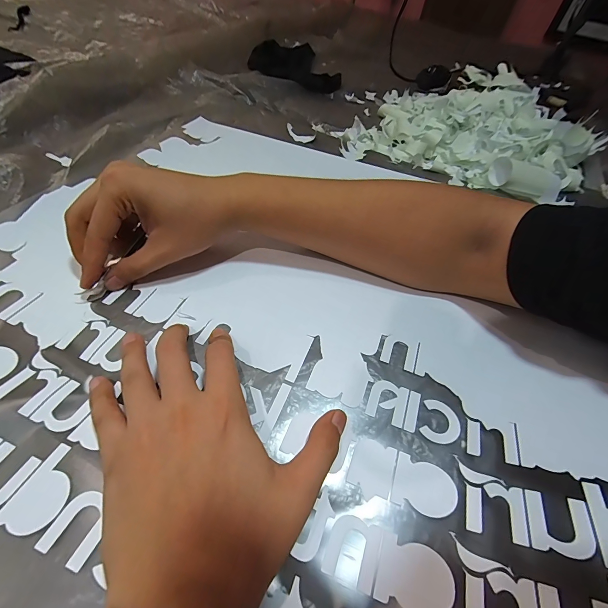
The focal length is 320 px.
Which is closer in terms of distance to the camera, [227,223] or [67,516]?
[67,516]

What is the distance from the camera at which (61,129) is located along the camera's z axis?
394 millimetres

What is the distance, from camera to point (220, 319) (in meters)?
0.267

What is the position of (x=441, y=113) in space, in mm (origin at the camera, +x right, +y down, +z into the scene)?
(210, -292, 488)

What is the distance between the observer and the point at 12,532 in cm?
16.5

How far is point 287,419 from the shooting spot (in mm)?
221

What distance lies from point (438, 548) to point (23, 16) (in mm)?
1170

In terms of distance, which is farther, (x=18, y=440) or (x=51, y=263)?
(x=51, y=263)

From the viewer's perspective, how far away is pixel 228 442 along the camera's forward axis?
0.173m

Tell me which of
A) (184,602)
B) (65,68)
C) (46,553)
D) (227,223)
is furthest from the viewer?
(65,68)

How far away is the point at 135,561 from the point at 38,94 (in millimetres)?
492

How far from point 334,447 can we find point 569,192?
523mm

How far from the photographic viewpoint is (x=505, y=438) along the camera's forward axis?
8.64 inches

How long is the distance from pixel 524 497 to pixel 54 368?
1.036 ft

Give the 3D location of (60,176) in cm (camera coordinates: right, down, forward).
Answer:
(-27.5, -14.4, 35.9)

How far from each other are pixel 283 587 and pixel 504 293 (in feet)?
0.849

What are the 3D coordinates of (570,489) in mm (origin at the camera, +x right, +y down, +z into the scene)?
(153, 107, 183)

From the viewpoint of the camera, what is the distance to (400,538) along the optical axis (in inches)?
7.12

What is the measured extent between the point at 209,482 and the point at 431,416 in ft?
0.520

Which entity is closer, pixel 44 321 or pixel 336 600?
pixel 336 600

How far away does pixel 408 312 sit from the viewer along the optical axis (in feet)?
0.953

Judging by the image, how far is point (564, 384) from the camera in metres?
0.239

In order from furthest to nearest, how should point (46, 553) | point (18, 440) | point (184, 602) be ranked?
point (18, 440) → point (46, 553) → point (184, 602)
